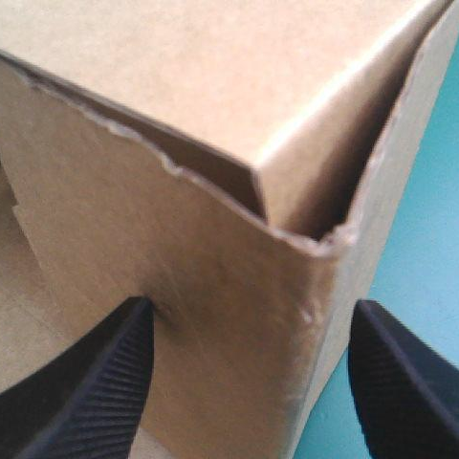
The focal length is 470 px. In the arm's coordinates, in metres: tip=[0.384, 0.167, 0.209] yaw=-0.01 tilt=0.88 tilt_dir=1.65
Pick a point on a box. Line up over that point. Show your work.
Box: pixel (188, 148)
Where the gripper would land: (251, 331)
Gap right in the picture ≈ -0.006 m
Gap up in the picture ≈ 0.015 m
Picture right, in the arm's axes = (cos(yaw), sin(yaw)) = (cos(-0.01), sin(-0.01)) = (1.000, -0.010)
Picture up, in the arm's axes = (-sin(yaw), cos(yaw)) = (0.010, 1.000)
Move = gap right · picture right + gap up · picture up = -0.006 · (1.000, -0.010) + 0.015 · (0.010, 1.000) = (-0.006, 0.015) m
Goal = tip + move = (0.384, 0.167) + (-0.006, 0.015) = (0.378, 0.182) m
Length of the move = √((-0.006)² + 0.015²) = 0.016 m
Already lined up (within 0.02 m)? 0.016 < 0.02, so yes
